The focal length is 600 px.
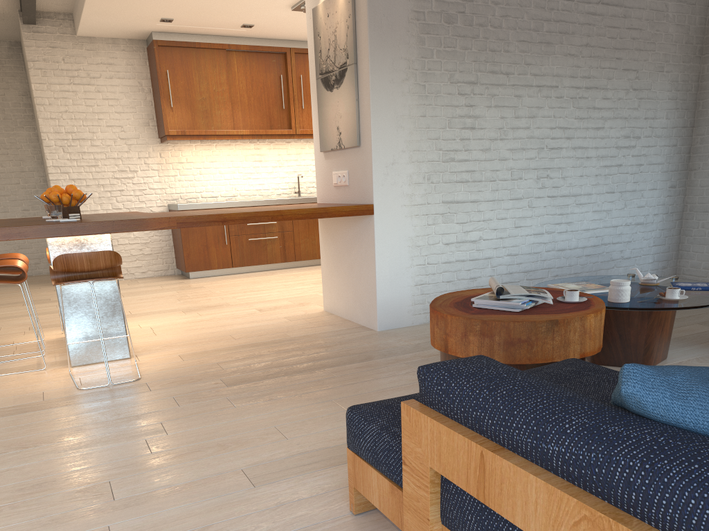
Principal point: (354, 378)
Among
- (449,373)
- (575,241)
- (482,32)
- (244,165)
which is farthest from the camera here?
(244,165)

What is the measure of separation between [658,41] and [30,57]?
6462 millimetres

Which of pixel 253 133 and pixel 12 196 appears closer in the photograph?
pixel 253 133

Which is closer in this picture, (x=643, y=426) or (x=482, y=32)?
(x=643, y=426)

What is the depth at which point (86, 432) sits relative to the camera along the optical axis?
112 inches

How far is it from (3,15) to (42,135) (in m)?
1.33

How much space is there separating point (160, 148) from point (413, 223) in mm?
4642

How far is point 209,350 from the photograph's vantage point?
420 centimetres

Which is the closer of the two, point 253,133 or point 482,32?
point 482,32

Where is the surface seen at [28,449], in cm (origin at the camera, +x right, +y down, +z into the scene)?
(-145, 32, 269)

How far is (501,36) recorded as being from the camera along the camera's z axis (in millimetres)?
4355

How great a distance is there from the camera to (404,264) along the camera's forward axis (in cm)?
447

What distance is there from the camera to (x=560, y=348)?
2.74 m

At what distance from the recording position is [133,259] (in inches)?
307

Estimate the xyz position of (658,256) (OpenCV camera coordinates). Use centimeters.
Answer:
(287, -115, 570)

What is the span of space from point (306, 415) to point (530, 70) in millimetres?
3357

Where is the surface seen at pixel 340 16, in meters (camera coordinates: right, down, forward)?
(-0.09, -2.48, 4.14)

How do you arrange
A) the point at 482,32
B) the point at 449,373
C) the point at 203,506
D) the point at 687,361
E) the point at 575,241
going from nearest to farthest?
the point at 449,373
the point at 203,506
the point at 687,361
the point at 482,32
the point at 575,241

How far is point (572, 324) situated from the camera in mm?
2721

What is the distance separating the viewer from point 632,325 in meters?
3.33

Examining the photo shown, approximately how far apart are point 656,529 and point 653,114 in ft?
17.7

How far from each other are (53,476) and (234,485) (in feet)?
2.50

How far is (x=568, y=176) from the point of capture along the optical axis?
4.96m
